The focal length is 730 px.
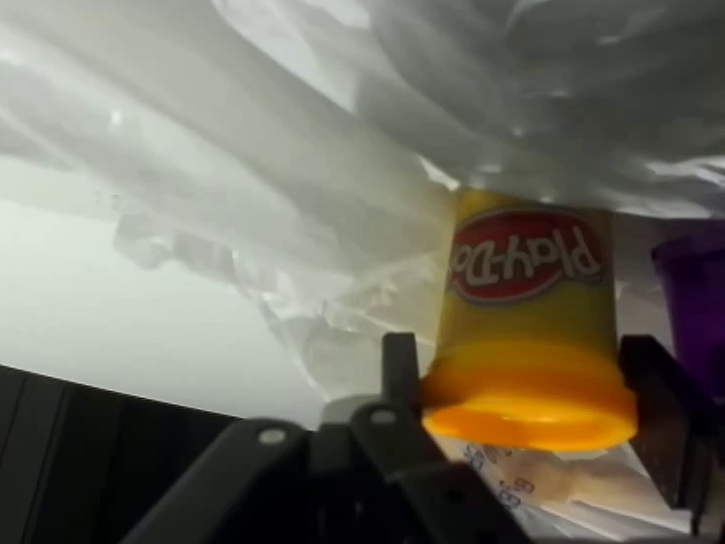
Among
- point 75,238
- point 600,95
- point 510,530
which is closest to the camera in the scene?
point 510,530

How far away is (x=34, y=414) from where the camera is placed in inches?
70.50

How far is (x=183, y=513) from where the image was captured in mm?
99

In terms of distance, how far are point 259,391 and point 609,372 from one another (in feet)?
1.094

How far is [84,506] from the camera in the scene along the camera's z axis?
6.071 feet

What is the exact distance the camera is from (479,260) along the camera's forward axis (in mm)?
153

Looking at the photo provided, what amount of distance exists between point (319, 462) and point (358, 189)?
6.7 centimetres

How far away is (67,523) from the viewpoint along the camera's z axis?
1805 millimetres

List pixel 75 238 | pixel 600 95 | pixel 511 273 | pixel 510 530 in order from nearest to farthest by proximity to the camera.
pixel 510 530 → pixel 600 95 → pixel 511 273 → pixel 75 238

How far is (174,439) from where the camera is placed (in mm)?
2030

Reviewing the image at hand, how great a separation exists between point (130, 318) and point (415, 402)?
22.8cm

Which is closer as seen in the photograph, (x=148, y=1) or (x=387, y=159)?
(x=148, y=1)

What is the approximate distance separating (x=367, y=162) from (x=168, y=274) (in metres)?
0.136

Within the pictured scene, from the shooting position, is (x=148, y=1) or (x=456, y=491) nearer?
(x=456, y=491)

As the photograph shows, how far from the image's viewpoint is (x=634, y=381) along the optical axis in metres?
0.155

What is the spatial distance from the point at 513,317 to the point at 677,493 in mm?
44

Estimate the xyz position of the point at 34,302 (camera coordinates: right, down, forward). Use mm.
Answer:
(-144, 13, 324)

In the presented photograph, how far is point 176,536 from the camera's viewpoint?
95 mm

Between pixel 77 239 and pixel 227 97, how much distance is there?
0.414 ft

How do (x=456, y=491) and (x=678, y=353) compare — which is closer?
(x=456, y=491)

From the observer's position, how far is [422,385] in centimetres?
14.8

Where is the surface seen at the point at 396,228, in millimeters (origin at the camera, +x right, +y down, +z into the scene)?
(8, -10, 173)

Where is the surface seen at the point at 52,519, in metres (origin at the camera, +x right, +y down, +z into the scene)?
(-0.745, 0.596, 1.774)
